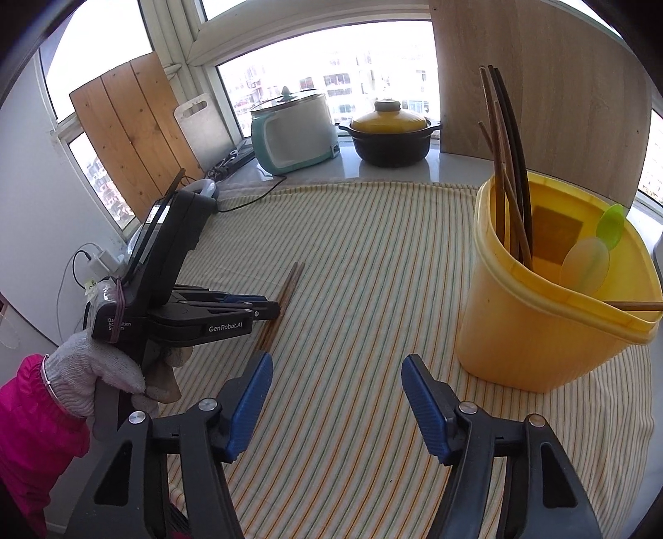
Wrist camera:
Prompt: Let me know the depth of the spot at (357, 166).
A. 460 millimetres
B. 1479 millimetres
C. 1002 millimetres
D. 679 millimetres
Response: A. 460 millimetres

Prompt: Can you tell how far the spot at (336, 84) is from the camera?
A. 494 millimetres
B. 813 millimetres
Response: A. 494 millimetres

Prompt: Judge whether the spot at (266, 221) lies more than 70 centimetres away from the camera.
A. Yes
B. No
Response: B. No

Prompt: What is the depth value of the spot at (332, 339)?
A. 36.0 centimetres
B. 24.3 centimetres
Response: B. 24.3 centimetres

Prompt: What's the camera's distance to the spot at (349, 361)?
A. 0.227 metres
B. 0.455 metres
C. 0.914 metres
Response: A. 0.227 metres

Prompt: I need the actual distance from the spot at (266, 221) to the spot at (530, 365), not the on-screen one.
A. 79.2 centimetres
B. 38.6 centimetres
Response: B. 38.6 centimetres

